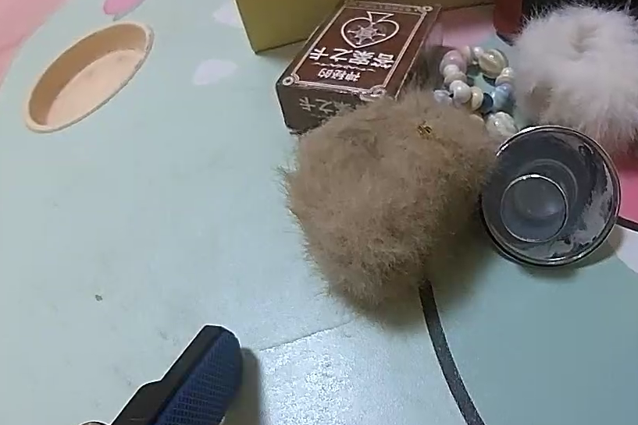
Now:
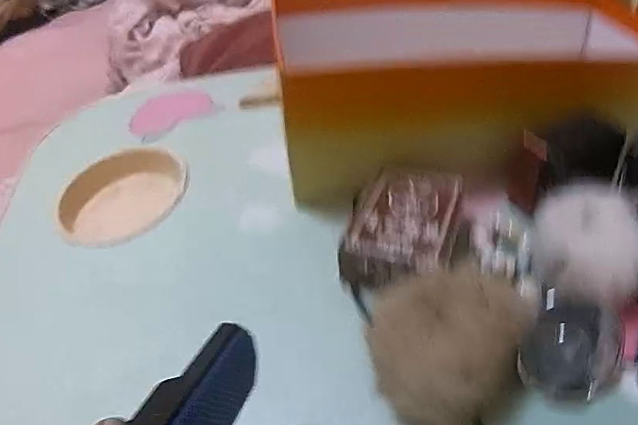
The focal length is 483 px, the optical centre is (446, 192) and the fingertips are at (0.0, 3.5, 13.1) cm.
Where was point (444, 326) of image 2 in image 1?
[375, 165]
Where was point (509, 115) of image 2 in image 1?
out of view
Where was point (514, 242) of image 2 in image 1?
[492, 77]
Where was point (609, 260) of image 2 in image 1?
[603, 85]
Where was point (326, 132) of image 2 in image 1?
out of view
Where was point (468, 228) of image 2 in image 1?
[434, 60]
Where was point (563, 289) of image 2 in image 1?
[545, 125]
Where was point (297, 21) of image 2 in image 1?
out of view
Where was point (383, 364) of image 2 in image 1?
[299, 213]
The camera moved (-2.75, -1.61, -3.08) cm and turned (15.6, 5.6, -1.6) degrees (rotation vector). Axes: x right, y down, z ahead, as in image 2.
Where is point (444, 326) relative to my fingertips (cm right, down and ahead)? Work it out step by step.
Same point in image 1: (375, 165)
Lens distortion: small
Without the rotation = (375, 165) rotated by (-15.6, -5.6, 1.6) degrees = (322, 296)
Disparity in x = 322 − 444 = -122 px
Pixels from centre = 322 − 446 = -124 px
Depth = (focal length × move right − pixels from centre × move ahead) ÷ disparity = (483 × (-2.75) − (-124) × (-3.08)) ÷ (-122) = (-1328.25 − 381.92) ÷ (-122) = -1710.17 ÷ (-122) = 14.0 cm
Right of the camera = (x − centre x) × depth ÷ focal length = (444 − 446) × 14.0 ÷ 483 = -0.1 cm
Down from the camera = (y − centre y) × depth ÷ focal length = (326 − 192) × 14.0 ÷ 483 = 3.9 cm
Offset = (right, down, depth) − fingertips = (-0.1, 3.9, 14.0) − (0.0, 3.5, 13.1) = (-0.1, 0.4, 0.9) cm
Would closing now pinch that exact spot? maybe
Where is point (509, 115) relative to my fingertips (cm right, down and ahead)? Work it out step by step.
Same point in image 1: out of view, so can't triangulate
Depth by eye ≈ 22.0 cm
Right of the camera = (x − centre x) × depth ÷ focal length = (509 − 446) × 22.0 ÷ 483 = 2.9 cm
Down from the camera = (y − centre y) × depth ÷ focal length = (115 − 192) × 22.0 ÷ 483 = -3.5 cm
Offset = (right, down, depth) − fingertips = (2.9, -3.5, 22.0) − (0.0, 3.5, 13.1) = (2.9, -7.0, 8.9) cm
Would closing now pinch that exact spot? no
